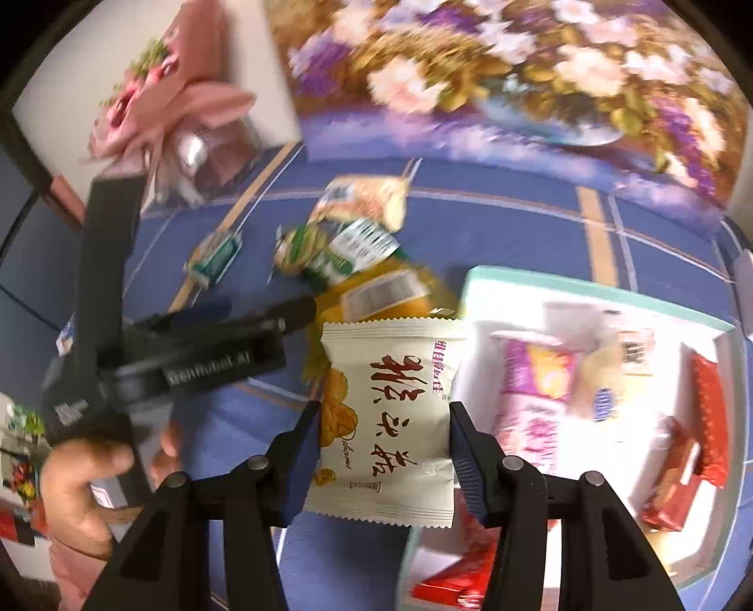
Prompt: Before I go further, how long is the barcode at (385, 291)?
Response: 51 mm

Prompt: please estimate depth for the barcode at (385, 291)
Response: 176 mm

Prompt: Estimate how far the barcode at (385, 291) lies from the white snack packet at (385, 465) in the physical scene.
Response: 106 mm

